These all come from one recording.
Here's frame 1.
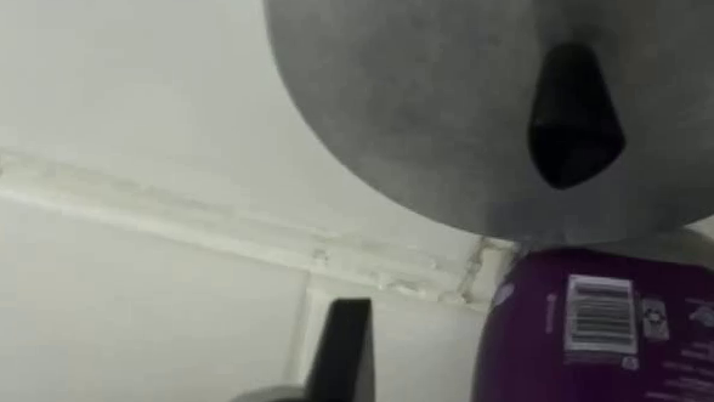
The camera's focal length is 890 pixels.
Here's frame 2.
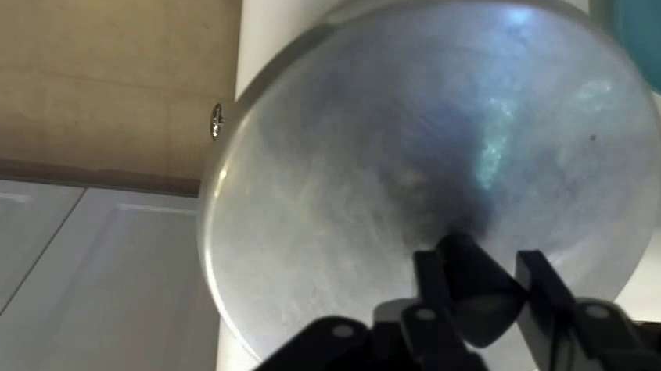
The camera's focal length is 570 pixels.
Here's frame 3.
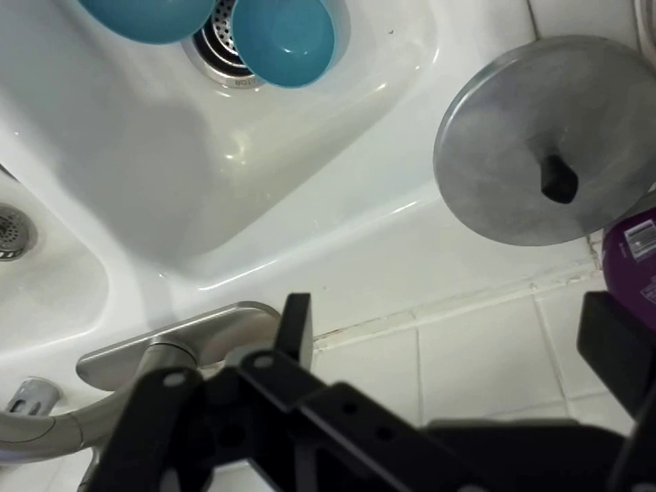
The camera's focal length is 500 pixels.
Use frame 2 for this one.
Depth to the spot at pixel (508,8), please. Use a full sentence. The range from the camera to the spot at pixel (508,8) is 14.0cm.
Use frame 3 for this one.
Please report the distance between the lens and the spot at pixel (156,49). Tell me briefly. The depth of the spot at pixel (156,49) is 54.8cm.
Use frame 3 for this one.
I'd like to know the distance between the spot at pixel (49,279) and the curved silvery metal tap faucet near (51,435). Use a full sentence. As the crow flies, the spot at pixel (49,279) to the curved silvery metal tap faucet near (51,435) is 45.9cm.
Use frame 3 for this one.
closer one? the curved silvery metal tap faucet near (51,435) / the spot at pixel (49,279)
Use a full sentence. Of the curved silvery metal tap faucet near (51,435) and the spot at pixel (49,279), the shallower in depth is the curved silvery metal tap faucet near (51,435).
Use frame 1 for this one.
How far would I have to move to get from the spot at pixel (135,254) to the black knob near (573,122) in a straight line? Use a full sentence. The distance of the spot at pixel (135,254) from the black knob near (573,122) is about 18.3cm.
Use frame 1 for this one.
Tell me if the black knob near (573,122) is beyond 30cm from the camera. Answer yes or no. no
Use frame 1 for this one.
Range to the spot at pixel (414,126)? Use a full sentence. The distance between the lens and the spot at pixel (414,126) is 25.1cm.
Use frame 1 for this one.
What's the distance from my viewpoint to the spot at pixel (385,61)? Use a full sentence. The estimated depth of the spot at pixel (385,61) from the camera is 23.4cm.
